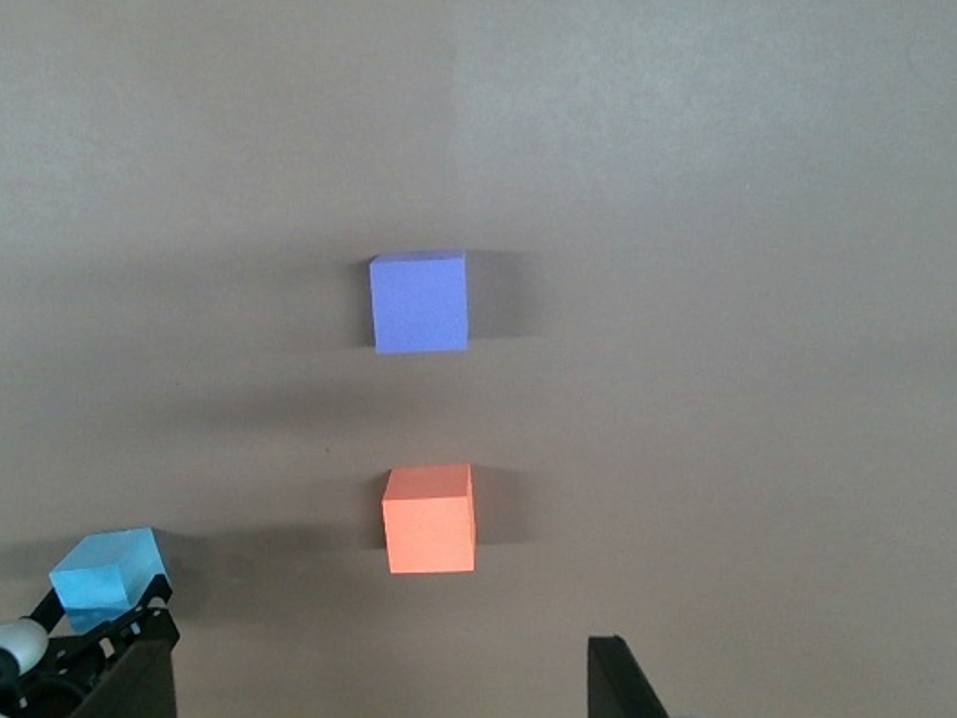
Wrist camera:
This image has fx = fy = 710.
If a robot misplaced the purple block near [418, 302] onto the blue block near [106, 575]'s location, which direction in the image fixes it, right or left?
right
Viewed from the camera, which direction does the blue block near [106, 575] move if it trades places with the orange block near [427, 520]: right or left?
right
